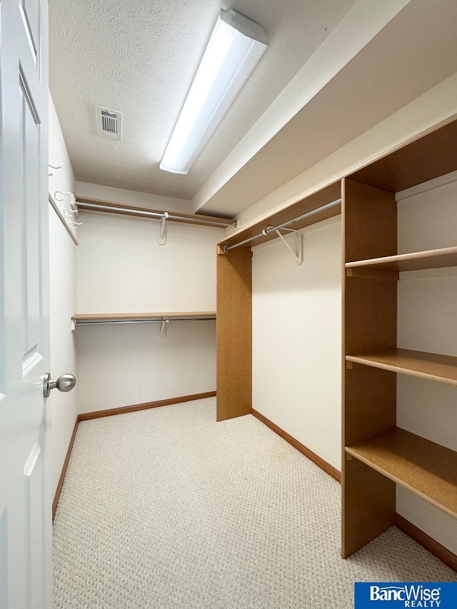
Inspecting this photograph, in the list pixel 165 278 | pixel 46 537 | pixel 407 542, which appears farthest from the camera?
pixel 165 278

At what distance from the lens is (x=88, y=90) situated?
149 cm

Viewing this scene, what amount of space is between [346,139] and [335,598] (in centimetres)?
231

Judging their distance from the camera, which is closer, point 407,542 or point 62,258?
point 407,542

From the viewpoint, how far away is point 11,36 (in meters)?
0.48

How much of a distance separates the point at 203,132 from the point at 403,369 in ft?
5.98

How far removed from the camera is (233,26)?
1.10 meters

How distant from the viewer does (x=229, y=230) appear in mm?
3221

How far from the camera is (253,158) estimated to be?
181cm

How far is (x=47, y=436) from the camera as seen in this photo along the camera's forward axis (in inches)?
31.4

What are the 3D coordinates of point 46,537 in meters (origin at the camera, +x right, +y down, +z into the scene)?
(-0.52, 0.66, 0.74)

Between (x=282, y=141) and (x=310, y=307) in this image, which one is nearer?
(x=282, y=141)

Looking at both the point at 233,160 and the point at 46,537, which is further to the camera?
the point at 233,160

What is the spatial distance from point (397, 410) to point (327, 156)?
5.40ft

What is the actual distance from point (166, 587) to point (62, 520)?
761 millimetres

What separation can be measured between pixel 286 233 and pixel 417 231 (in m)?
1.04

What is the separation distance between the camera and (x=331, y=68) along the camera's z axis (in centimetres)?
116

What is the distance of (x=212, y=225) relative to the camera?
10.0ft

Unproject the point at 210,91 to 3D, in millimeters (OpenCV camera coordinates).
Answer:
(-99, -1166, 1417)

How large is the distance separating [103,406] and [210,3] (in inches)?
124

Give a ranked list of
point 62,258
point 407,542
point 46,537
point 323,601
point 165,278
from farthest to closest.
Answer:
point 165,278 → point 62,258 → point 407,542 → point 323,601 → point 46,537

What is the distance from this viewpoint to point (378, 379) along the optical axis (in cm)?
134

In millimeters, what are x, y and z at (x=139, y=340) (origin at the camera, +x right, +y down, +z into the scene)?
(-997, 408, 2908)
